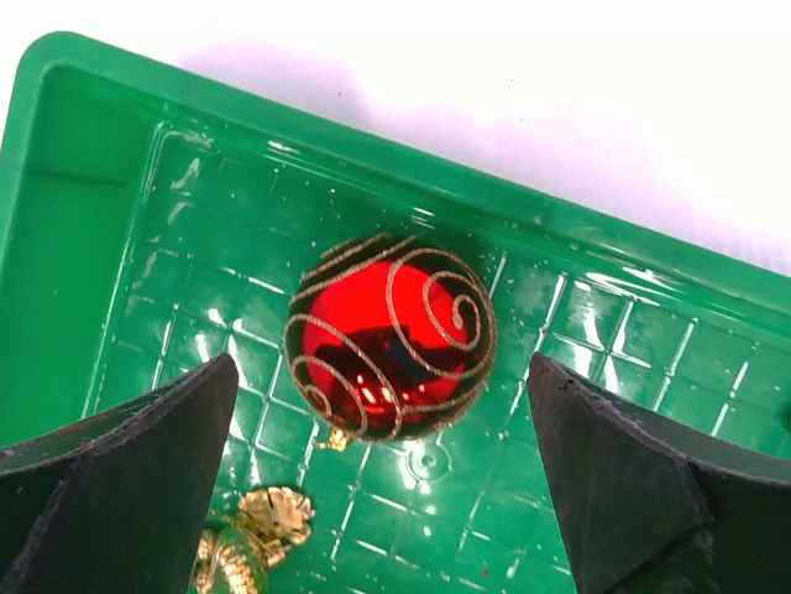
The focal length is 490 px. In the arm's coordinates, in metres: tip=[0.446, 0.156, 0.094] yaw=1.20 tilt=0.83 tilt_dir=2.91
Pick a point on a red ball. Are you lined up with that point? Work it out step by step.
Red ball: at (391, 331)
Where the gripper would land if lowered straight down: (383, 366)
Error right in the image ≈ 0.002 m
Error up in the image ≈ 0.011 m
Image right, in the arm's axes = (cos(yaw), sin(yaw)) = (cos(1.20), sin(1.20)) = (0.362, 0.932)
Image up, in the arm's axes = (-sin(yaw), cos(yaw)) = (-0.932, 0.362)
Move = error right × image right + error up × image up = 0.002 × (0.362, 0.932) + 0.011 × (-0.932, 0.362) = (-0.010, 0.006) m
Target = tip + move = (0.446, 0.156) + (-0.010, 0.006) = (0.436, 0.162) m
Length of the move = √((-0.010)² + 0.006²) = 0.012 m
Lined up (within 0.02 m)? 0.012 < 0.02, so yes
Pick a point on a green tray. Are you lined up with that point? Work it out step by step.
Green tray: at (171, 201)
Where the gripper would land if lowered straight down: (383, 366)
Error right in the image ≈ -0.110 m
Error up in the image ≈ 0.060 m
Image right, in the arm's axes = (cos(yaw), sin(yaw)) = (cos(1.20), sin(1.20)) = (0.362, 0.932)
Image up, in the arm's axes = (-sin(yaw), cos(yaw)) = (-0.932, 0.362)
Move = error right × image right + error up × image up = -0.110 × (0.362, 0.932) + 0.060 × (-0.932, 0.362) = (-0.096, -0.081) m
Target = tip + move = (0.446, 0.156) + (-0.096, -0.081) = (0.350, 0.075) m
Length of the move = √((-0.096)² + (-0.081)²) = 0.126 m
Lined up (within 0.02 m)? 0.126 ≥ 0.02, so no
